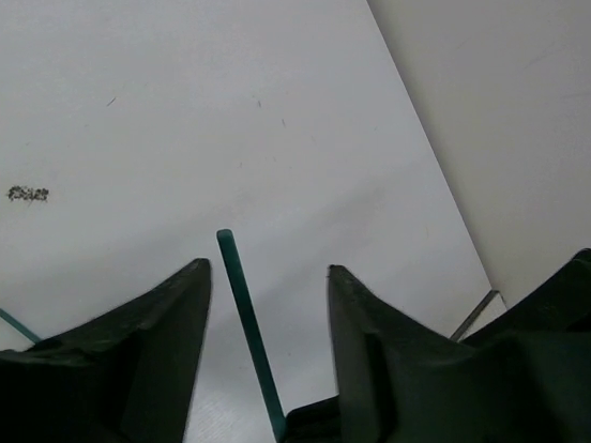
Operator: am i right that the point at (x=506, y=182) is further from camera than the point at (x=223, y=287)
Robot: Yep.
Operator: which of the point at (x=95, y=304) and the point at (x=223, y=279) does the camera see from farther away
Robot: The point at (x=223, y=279), by depth.
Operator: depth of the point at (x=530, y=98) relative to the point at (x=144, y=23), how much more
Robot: The point at (x=530, y=98) is farther by 5.4 inches.
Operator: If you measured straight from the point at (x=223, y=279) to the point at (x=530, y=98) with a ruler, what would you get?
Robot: Around 18.3 inches.
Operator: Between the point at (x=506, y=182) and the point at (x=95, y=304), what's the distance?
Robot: Roughly 22.4 inches.
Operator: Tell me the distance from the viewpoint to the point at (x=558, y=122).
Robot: Somewhere near 21.6 inches.
